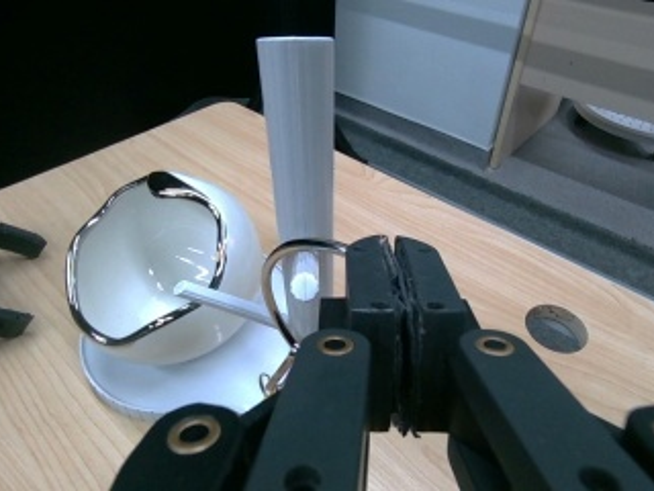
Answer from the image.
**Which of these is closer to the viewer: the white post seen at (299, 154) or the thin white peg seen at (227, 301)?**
The nearer one is the white post.

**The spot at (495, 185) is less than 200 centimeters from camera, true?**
Yes.

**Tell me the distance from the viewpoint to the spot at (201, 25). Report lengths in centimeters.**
Approximately 146.4 centimeters.

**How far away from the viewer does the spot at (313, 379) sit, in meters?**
I'd estimate 0.063 meters.

